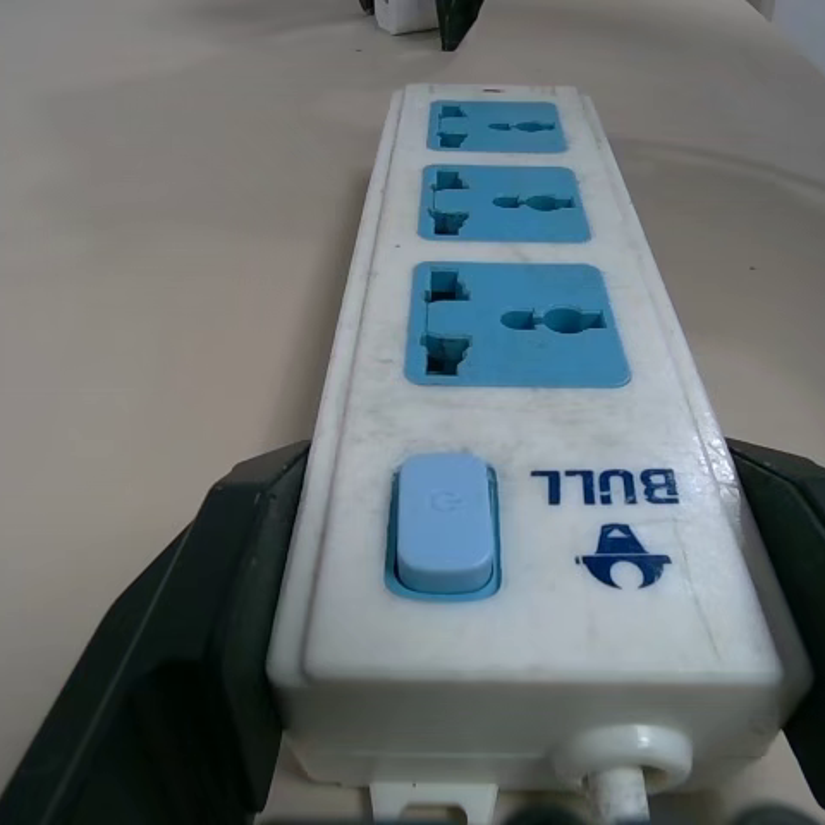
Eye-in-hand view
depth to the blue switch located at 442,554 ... 7 cm
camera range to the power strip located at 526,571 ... 7 cm
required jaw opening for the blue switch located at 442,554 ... 1 cm
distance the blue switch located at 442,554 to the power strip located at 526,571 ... 1 cm
